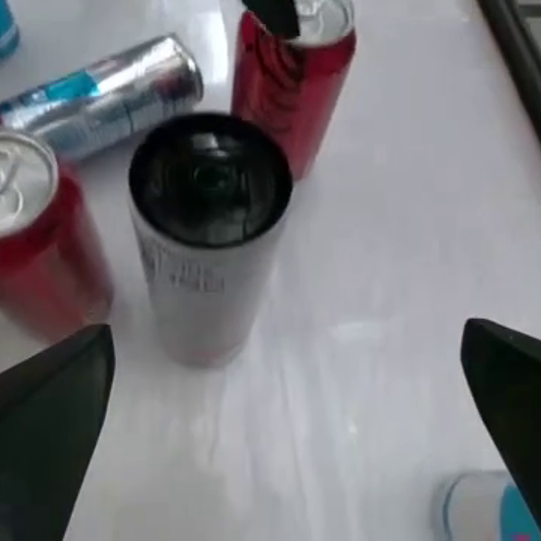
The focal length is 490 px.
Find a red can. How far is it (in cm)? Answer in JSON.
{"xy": [290, 69], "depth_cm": 25.0}
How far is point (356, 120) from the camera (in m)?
0.388
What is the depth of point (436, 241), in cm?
34.6
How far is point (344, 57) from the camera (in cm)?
25.1
